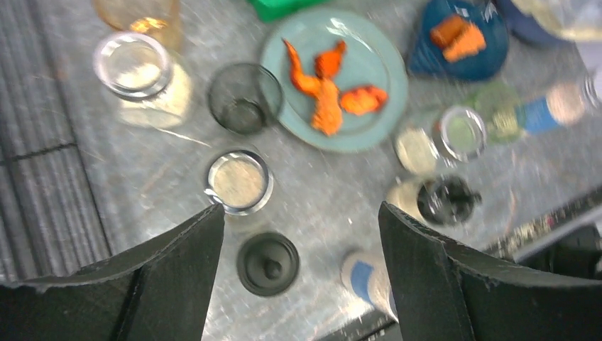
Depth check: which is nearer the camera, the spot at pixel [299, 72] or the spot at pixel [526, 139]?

The spot at pixel [299, 72]

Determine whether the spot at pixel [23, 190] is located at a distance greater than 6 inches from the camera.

Yes

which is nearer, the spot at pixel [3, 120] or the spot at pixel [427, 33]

The spot at pixel [3, 120]

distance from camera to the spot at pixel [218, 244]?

About 5.4 inches

